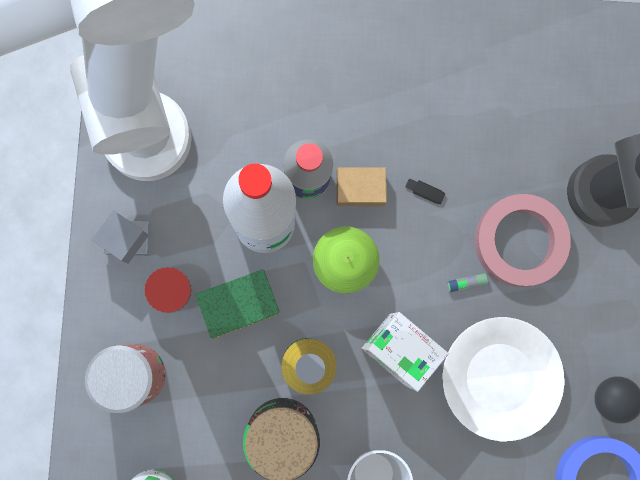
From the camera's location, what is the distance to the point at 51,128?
6.270 ft

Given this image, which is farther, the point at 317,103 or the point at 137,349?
the point at 317,103

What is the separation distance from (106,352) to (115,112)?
271mm

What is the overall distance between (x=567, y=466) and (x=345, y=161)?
463 millimetres

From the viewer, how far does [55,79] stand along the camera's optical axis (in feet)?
6.312

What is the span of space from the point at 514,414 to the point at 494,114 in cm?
38.1

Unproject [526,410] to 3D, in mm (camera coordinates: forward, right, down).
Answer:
(1039, 255, 211)

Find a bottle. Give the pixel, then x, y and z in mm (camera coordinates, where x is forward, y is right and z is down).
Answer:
(308, 168), at (938, -13, -80)

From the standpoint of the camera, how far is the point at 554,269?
1.044 metres

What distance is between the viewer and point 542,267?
1044 millimetres

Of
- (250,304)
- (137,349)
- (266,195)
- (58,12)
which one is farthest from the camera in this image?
(250,304)

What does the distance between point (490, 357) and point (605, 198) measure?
0.784 ft

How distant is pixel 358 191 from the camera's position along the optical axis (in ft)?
3.406

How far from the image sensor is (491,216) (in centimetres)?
104.9

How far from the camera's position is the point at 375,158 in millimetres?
1076

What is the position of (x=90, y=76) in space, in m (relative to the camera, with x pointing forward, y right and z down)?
(0.769, -0.210, -0.149)

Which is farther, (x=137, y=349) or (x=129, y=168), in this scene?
(x=129, y=168)

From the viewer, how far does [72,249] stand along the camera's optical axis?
1.050m
